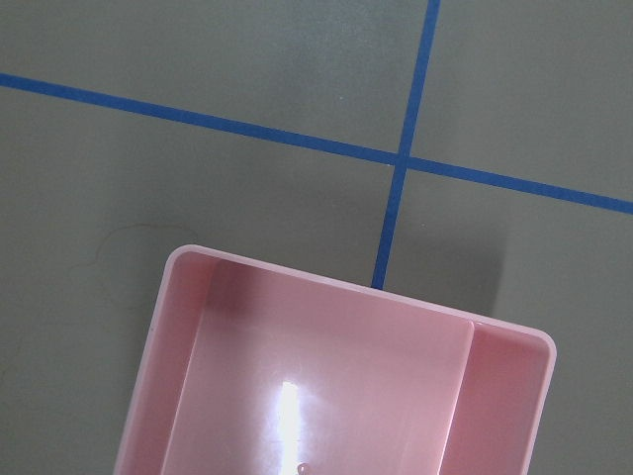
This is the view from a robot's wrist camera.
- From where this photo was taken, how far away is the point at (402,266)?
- About 38.2 centimetres
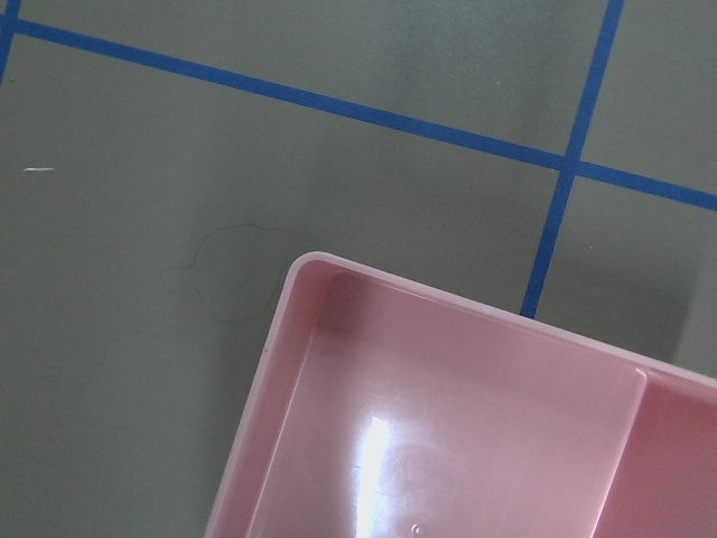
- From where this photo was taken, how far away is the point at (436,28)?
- About 34.8 centimetres
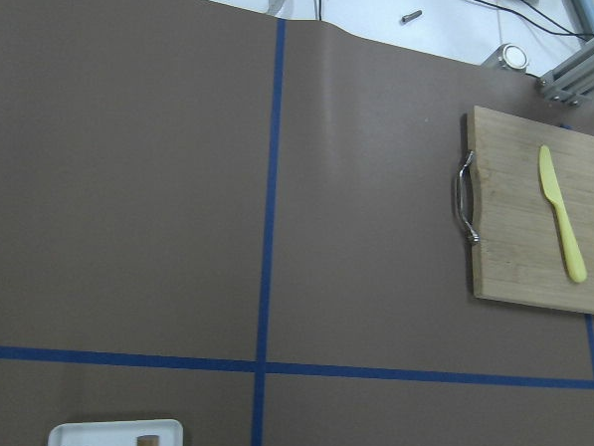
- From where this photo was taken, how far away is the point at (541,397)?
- About 51.2 centimetres
